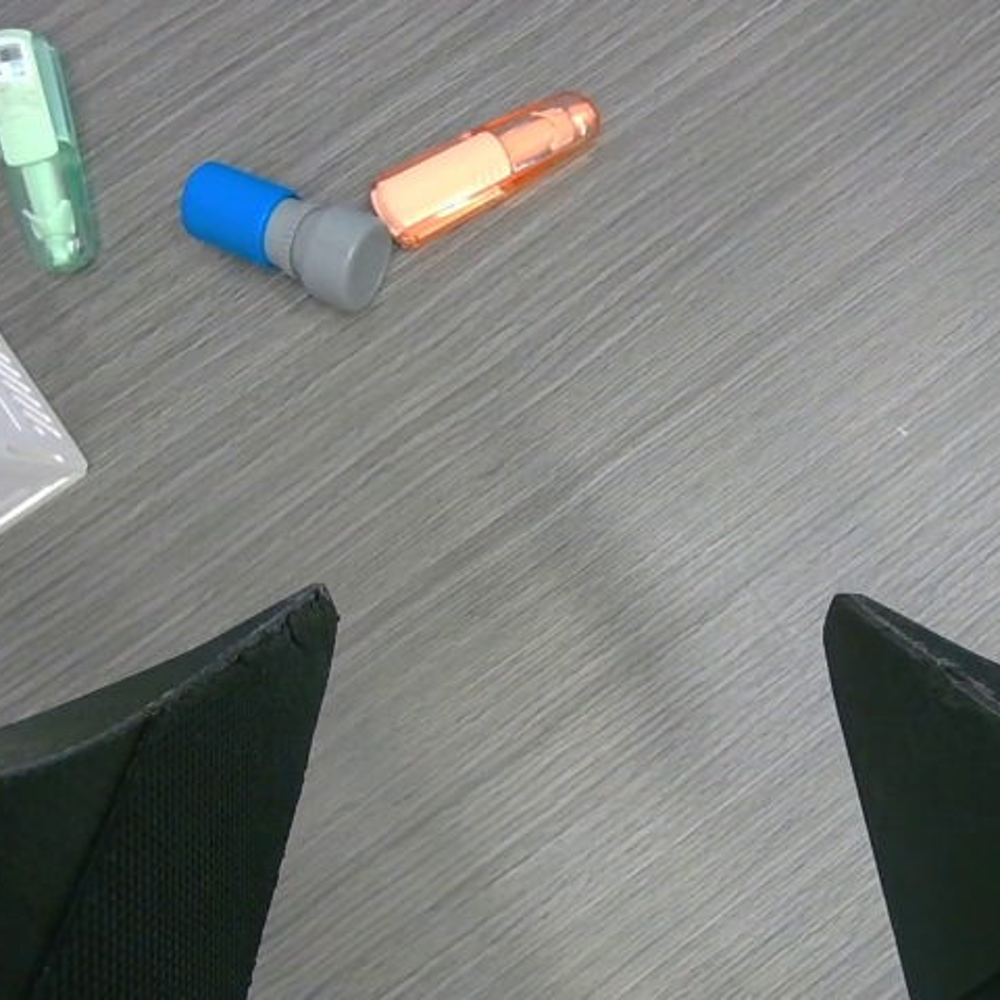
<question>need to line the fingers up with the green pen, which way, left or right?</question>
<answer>left</answer>
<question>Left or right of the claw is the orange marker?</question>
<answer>left</answer>
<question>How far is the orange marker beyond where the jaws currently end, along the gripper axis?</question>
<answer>about 18.0 centimeters</answer>
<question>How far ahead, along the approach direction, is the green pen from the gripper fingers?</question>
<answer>about 20.9 centimeters</answer>
